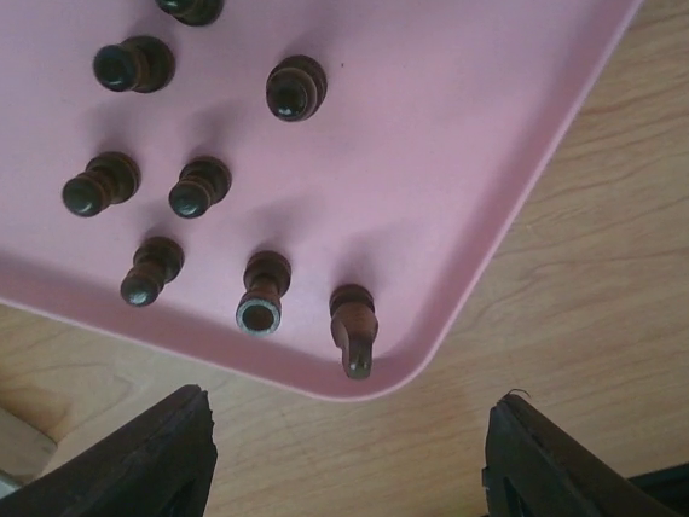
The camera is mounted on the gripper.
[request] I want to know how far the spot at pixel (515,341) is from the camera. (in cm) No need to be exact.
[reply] 19 cm
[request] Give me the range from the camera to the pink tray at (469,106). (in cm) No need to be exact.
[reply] 15 cm
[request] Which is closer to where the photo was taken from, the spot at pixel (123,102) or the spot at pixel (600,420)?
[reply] the spot at pixel (123,102)
